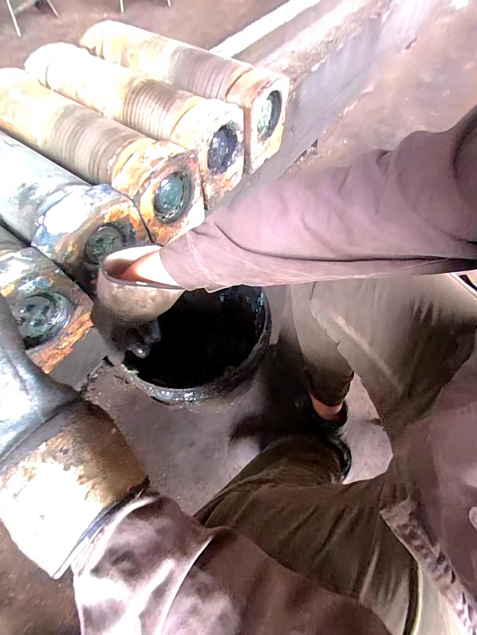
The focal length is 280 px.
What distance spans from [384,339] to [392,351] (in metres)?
0.019

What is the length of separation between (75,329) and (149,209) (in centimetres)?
25.3

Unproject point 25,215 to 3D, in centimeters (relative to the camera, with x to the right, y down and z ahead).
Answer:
(-34.0, -16.4, 44.5)

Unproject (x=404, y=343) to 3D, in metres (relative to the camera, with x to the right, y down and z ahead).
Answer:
(0.219, 0.035, 0.368)

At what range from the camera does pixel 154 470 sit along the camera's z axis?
0.705 metres

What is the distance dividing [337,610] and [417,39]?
2.907m

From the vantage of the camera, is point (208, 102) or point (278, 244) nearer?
point (278, 244)

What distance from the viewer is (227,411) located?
758 mm

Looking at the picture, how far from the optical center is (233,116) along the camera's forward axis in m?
0.575

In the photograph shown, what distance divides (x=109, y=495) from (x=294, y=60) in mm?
1799

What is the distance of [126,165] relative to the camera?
0.485 metres

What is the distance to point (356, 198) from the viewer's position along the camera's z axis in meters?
0.264

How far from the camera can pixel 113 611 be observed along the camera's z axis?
17.7cm

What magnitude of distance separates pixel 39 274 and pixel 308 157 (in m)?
1.319

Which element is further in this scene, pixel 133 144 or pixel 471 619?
pixel 133 144

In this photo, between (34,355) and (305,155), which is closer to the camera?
(34,355)

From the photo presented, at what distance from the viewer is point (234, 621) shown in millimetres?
178

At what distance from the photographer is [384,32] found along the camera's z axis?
1.312m

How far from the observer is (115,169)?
1.598ft

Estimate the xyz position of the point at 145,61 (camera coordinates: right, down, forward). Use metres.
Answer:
(-0.230, -0.634, 0.690)

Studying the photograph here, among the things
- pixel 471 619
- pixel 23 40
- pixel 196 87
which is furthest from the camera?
pixel 23 40

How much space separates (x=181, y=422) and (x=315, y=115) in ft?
4.161

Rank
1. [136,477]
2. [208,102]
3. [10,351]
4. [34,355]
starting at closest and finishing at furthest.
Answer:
[10,351]
[136,477]
[34,355]
[208,102]
